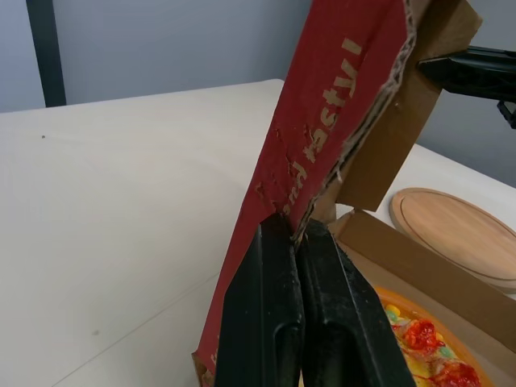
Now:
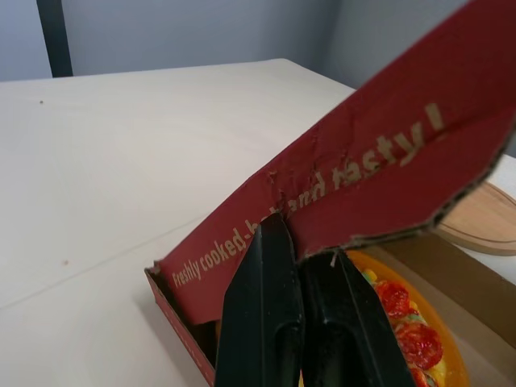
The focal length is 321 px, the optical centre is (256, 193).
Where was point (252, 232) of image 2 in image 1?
hidden
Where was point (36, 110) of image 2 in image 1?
[35, 145]
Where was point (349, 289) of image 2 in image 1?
on the gripper
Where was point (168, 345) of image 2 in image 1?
out of view
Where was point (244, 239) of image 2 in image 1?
hidden
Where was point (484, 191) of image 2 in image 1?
[485, 223]
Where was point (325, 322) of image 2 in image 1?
on the gripper
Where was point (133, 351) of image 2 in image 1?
out of view
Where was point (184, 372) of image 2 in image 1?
out of view
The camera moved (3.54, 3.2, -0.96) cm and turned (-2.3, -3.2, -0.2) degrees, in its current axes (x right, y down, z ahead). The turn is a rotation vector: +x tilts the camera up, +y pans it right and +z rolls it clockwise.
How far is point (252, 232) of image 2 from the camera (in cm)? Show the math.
Same point in image 1: hidden, so can't triangulate
Estimated depth ≈ 11.1 cm
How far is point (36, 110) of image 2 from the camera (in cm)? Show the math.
Same point in image 1: (35, 145)
Lens distortion: small
Corrected for the turn = (35, 145) rotated by (2.3, 3.2, 0.2) degrees = (59, 133)
Parallax in x = 59 - 36 = 23 px
Pixels from centre = 59 - 256 = -197 px
Depth = (focal length * move right - pixels from centre * move ahead) / parallax = (321 * 3.54 - (-197) * (-0.96)) / 23 = (1136.34 - 189.12) / 23 = 947.22 / 23 = 41.2 cm
